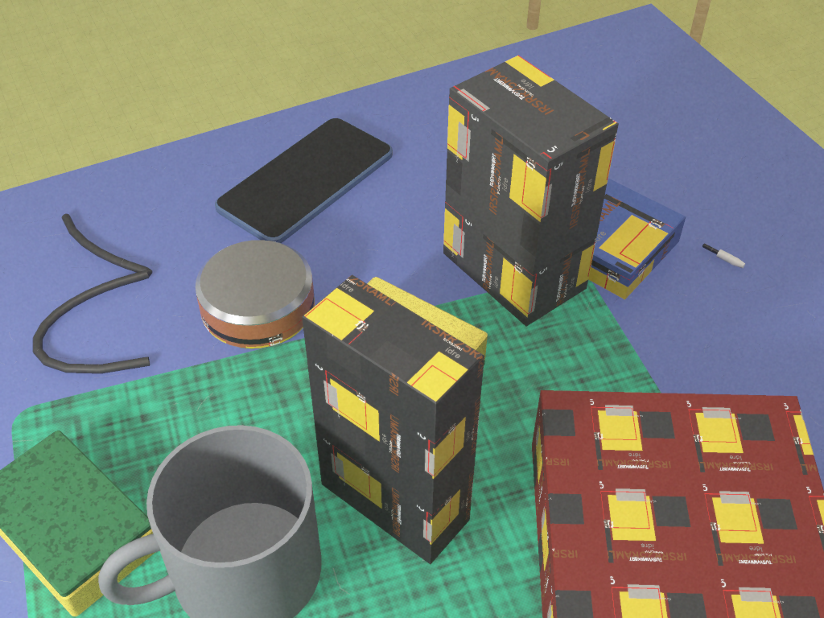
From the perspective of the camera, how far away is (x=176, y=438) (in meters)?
0.687

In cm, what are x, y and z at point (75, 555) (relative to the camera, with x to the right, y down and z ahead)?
(-19.7, 14.4, 59.3)

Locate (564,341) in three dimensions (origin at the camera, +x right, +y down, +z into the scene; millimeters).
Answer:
(112, 24, 745)

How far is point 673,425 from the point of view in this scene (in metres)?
0.620

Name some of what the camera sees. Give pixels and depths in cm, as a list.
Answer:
- sponge [67,520]: 60.9 cm

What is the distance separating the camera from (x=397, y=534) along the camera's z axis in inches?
24.82

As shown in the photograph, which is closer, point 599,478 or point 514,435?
point 599,478

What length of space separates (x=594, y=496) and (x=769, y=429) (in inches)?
4.81

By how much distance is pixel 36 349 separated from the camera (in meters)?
0.730

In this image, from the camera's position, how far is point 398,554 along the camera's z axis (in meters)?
0.630

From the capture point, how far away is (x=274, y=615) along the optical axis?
585 millimetres

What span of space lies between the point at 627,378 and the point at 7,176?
1.699 meters

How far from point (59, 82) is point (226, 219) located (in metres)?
1.651

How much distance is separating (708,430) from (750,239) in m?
0.256

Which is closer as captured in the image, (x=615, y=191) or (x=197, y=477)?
(x=197, y=477)

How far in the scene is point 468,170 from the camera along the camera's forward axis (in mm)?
716

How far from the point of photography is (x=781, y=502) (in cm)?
58.4

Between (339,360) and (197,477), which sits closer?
(339,360)
